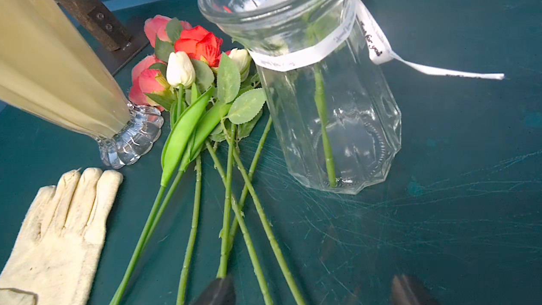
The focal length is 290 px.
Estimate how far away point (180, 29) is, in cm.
45.7
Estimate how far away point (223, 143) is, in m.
0.354
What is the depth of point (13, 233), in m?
0.378
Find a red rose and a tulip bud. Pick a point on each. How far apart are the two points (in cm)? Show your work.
Red rose: at (199, 42), depth ~ 39.8 cm
Tulip bud: at (178, 65), depth ~ 36.8 cm
Gap in the image plane ~ 3.9 cm
Depth gap = 39.8 - 36.8 = 3.0 cm
Distance = sqrt(gap in the image plane**2 + depth gap**2) = sqrt(3.9**2 + 3.0**2) = 4.9 cm
